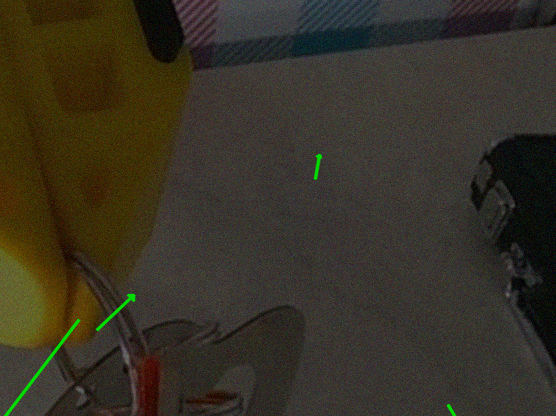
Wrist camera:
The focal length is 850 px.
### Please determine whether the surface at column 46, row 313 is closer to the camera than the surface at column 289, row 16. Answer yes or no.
yes

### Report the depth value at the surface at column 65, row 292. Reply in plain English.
The depth is 3.8 inches.

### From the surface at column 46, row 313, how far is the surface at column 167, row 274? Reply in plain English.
Estimated: 19.4 inches.

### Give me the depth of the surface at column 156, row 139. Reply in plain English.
Somewhere near 4.2 inches.

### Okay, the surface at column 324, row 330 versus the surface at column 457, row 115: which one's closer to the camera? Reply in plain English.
Looks like the surface at column 324, row 330.

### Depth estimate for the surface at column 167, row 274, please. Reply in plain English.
Somewhere near 23.1 inches.

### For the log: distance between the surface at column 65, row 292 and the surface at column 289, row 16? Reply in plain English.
Best guess: 31.0 inches.

